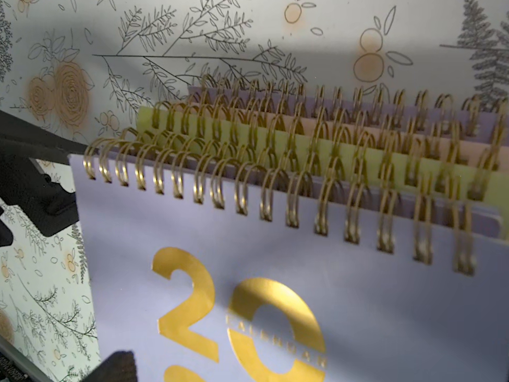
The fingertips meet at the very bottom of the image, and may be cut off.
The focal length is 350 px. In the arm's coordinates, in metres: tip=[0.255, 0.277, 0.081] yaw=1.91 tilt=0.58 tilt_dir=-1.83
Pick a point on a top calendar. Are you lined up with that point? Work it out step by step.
Top calendar: pixel (366, 314)
Going straight down, the gripper lands at: (315, 354)
Error right in the picture ~ 0.015 m
Error up in the picture ~ 0.016 m
Picture right, in the arm's axes = (cos(yaw), sin(yaw)) = (cos(1.91), sin(1.91)) = (-0.333, 0.943)
Picture up, in the arm's axes = (-sin(yaw), cos(yaw)) = (-0.943, -0.333)
Move = error right * picture right + error up * picture up = 0.015 * (-0.333, 0.943) + 0.016 * (-0.943, -0.333) = (-0.020, 0.009) m
Goal = tip + move = (0.255, 0.277) + (-0.020, 0.009) = (0.235, 0.286) m
Length of the move = sqrt((-0.020)**2 + 0.009**2) = 0.022 m
Lined up (within 0.02 m)? 0.022 >= 0.02, so no
